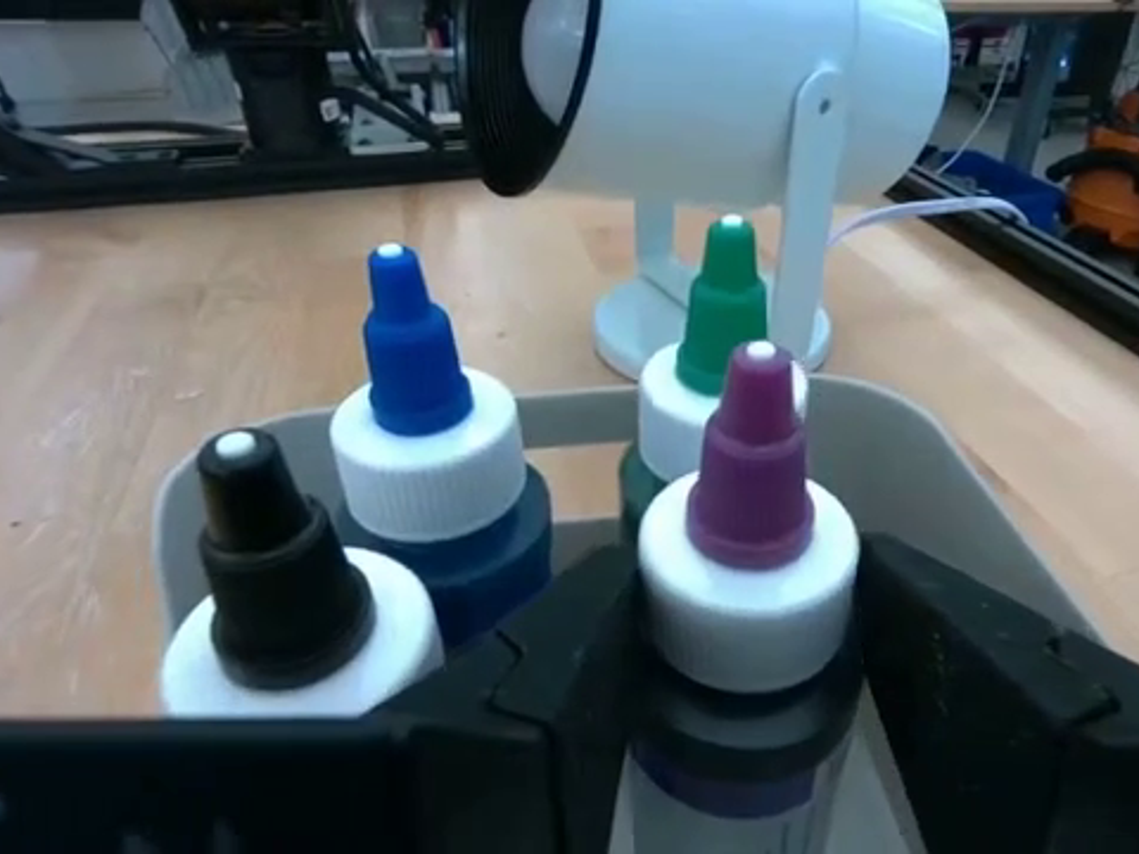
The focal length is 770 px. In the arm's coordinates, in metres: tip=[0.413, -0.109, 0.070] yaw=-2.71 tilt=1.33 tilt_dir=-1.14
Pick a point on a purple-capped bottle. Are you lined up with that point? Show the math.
Purple-capped bottle: at (748, 534)
Where the gripper would land if lowered vertically: (750, 561)
Error right in the picture ≈ -0.002 m
Error up in the picture ≈ -0.012 m (measured parallel to the ground, though from here the point appears above the landing spot)
Picture right, in the arm's axes = (cos(yaw), sin(yaw)) = (cos(-2.71), sin(-2.71)) = (-0.908, -0.418)
Picture up, in the arm's axes = (-sin(yaw), cos(yaw)) = (0.418, -0.908)
Move = error right · picture right + error up · picture up = -0.002 · (-0.908, -0.418) + (-0.012) · (0.418, -0.908) = (-0.003, 0.012) m
Goal = tip + move = (0.413, -0.109) + (-0.003, 0.012) = (0.410, -0.097) m
Length of the move = √((-0.003)² + 0.012²) = 0.012 m
Lined up (within 0.02 m)? 0.012 < 0.02, so yes
